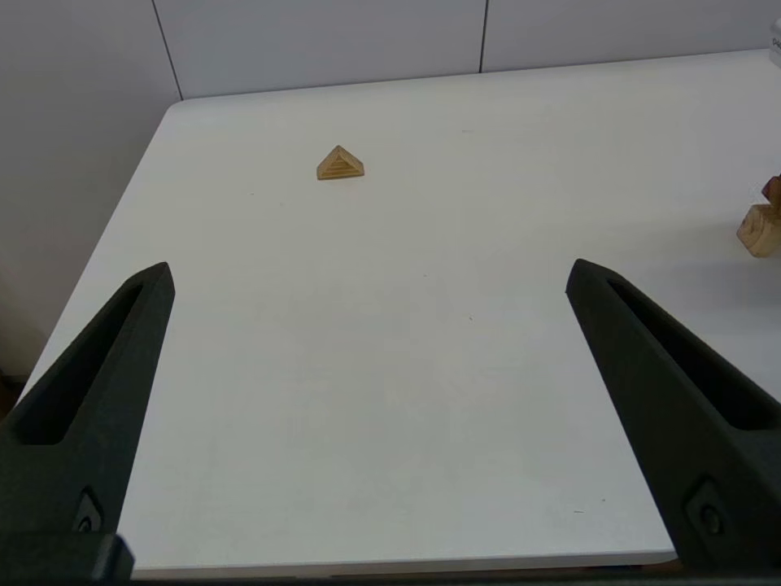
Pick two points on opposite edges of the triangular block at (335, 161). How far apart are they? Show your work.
Physical span ≈ 4.0 cm
Opposite edges: (319, 163), (358, 160)
Apparent span = √((358 - 319)² + (163 - 160)²) = 39 px
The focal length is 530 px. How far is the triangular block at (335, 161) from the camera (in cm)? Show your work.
Distance = focal length × physical span / apparent span = 530 × 4.0 / 39 = 54.4 cm
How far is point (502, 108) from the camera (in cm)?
60.7
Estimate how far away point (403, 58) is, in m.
0.673
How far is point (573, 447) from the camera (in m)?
0.305
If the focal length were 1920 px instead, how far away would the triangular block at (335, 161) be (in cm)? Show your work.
Distance = focal length × physical span / apparent span = 1920 × 4.0 / 39 = 196.9 cm
